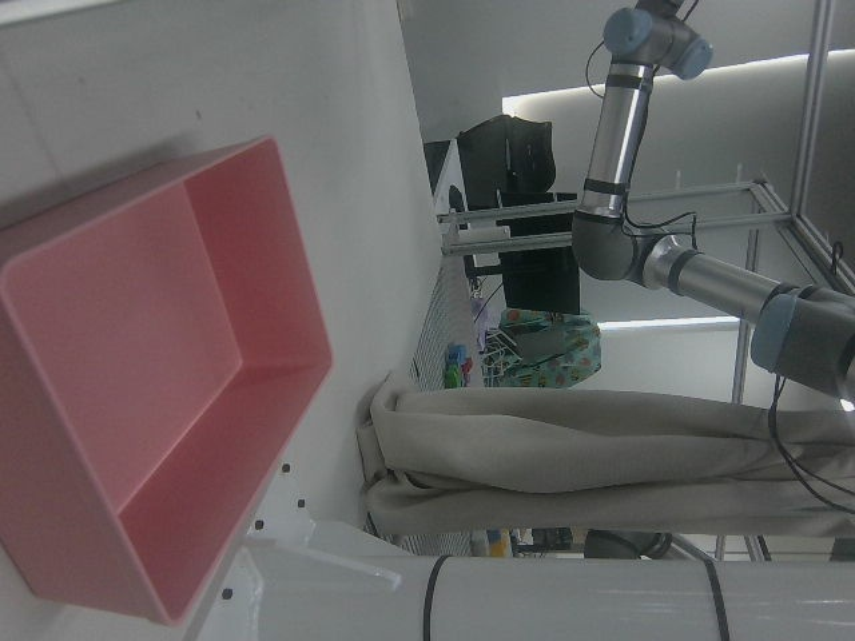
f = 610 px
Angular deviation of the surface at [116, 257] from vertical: 89°
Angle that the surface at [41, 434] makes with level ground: 87°
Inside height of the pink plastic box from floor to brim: 10 centimeters
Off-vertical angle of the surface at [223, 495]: 1°
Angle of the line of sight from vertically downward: 77°
